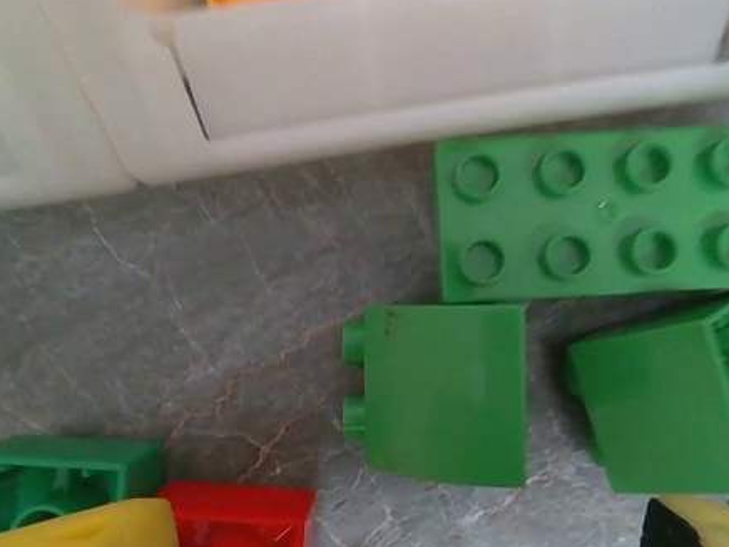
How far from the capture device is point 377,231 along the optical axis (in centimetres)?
14.5

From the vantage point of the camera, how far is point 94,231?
0.15 m

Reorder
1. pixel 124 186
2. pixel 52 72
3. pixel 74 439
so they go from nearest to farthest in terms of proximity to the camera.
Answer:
pixel 52 72 → pixel 124 186 → pixel 74 439

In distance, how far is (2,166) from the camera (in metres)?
0.12

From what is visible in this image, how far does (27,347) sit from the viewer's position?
0.15m

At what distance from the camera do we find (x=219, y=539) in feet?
0.41

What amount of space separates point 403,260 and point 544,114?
4.5 cm

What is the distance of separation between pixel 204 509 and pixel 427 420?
0.151 feet

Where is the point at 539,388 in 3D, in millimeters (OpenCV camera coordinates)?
(38, 25, 142)

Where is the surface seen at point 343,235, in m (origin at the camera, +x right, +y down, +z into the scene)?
(-0.004, -0.008, 0.146)

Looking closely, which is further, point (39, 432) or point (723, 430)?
point (39, 432)

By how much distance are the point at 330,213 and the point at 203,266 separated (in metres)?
0.03

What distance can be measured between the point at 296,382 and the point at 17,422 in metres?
0.06

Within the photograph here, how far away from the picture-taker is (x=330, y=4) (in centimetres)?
9.9

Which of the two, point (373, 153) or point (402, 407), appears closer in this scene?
point (402, 407)

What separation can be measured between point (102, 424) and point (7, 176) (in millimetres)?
59

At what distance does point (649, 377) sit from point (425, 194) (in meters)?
0.06

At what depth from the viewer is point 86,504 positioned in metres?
0.13

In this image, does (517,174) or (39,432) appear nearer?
(517,174)

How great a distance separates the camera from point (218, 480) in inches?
5.71

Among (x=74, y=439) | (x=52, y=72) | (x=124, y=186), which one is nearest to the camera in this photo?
(x=52, y=72)

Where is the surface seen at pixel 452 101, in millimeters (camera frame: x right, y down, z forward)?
(15, -29, 112)

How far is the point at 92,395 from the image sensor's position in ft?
0.48
